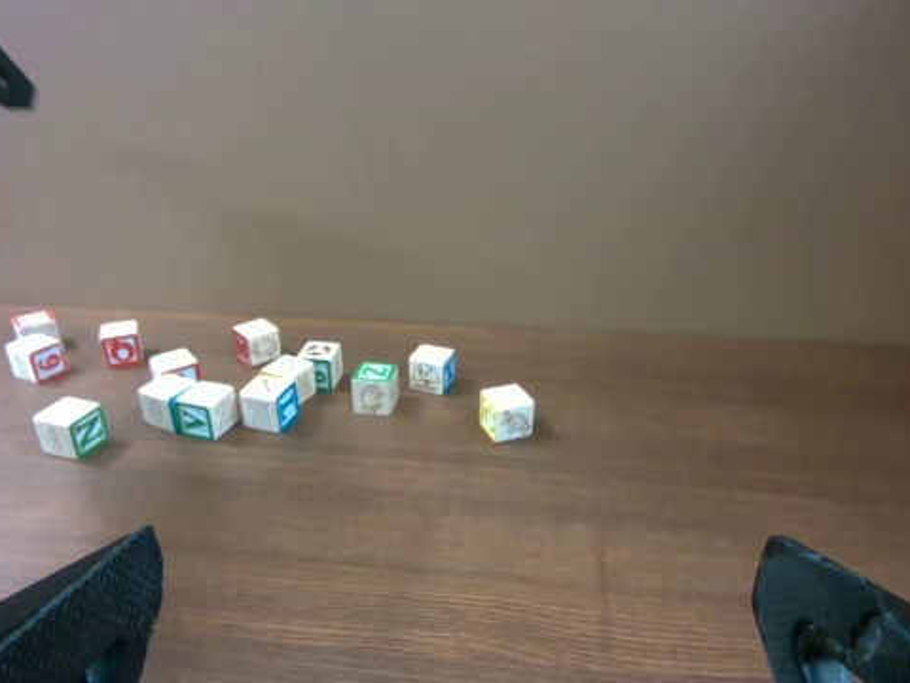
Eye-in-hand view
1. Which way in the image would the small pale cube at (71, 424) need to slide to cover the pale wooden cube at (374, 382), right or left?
Right.
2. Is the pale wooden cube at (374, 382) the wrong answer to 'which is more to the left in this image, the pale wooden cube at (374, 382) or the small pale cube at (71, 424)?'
Yes.
